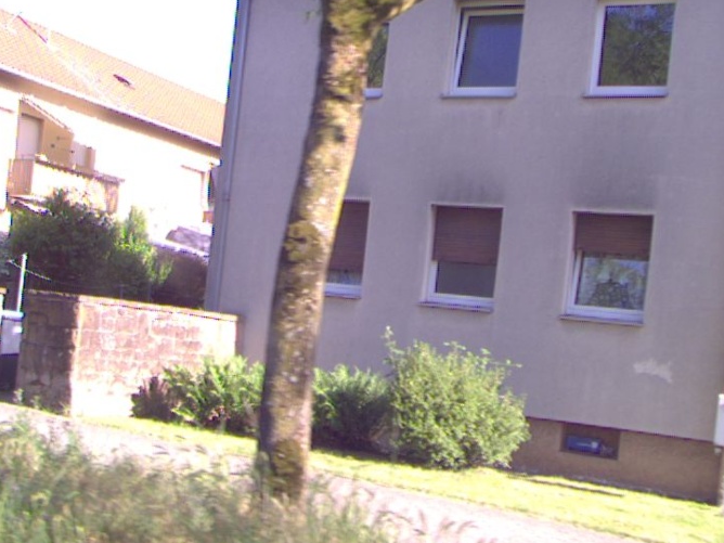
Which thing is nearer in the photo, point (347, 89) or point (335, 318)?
point (347, 89)

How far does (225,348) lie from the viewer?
15.5m

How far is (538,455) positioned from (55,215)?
16.6 m

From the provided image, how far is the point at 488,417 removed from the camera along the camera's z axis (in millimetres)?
11842

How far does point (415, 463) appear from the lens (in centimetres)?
1223

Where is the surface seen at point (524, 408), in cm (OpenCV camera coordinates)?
(211, 172, 1376)

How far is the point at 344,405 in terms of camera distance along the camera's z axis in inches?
499

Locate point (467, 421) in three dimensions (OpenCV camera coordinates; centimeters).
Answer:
(115, 157, 1155)

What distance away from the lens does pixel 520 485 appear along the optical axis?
450 inches

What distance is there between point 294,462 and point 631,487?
8.36 m

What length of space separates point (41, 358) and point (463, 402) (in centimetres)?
526

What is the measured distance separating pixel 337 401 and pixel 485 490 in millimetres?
2748

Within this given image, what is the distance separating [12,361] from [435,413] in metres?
6.44

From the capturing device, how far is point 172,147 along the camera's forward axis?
123 feet

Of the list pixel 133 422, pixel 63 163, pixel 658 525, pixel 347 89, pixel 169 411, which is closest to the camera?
pixel 347 89

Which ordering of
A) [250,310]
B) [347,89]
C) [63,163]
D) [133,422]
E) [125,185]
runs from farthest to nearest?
[125,185] → [63,163] → [250,310] → [133,422] → [347,89]

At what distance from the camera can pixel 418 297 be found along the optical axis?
577 inches

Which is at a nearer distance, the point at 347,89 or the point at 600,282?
the point at 347,89

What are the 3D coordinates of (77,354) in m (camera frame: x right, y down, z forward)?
(-3.41, 0.98, 12.88)

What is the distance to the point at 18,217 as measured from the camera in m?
26.7

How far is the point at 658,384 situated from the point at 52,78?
79.2ft

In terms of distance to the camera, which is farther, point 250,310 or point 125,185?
point 125,185

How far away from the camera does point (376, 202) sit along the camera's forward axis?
49.5ft
